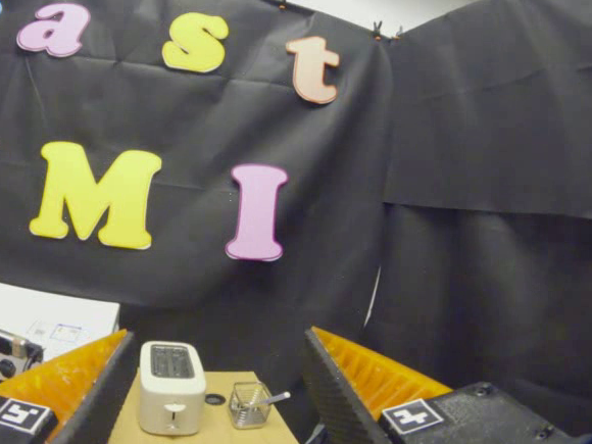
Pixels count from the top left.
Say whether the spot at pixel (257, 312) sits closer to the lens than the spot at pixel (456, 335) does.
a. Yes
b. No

b. No

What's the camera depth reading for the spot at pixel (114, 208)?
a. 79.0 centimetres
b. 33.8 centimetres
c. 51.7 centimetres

a. 79.0 centimetres

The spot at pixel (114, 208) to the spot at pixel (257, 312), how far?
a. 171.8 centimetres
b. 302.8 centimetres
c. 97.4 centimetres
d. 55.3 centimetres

d. 55.3 centimetres

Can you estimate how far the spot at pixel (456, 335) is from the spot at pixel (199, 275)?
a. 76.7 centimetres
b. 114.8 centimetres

a. 76.7 centimetres

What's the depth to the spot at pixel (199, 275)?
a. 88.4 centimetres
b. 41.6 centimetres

a. 88.4 centimetres

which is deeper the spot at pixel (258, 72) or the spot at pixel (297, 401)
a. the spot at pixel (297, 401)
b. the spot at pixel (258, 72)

a. the spot at pixel (297, 401)

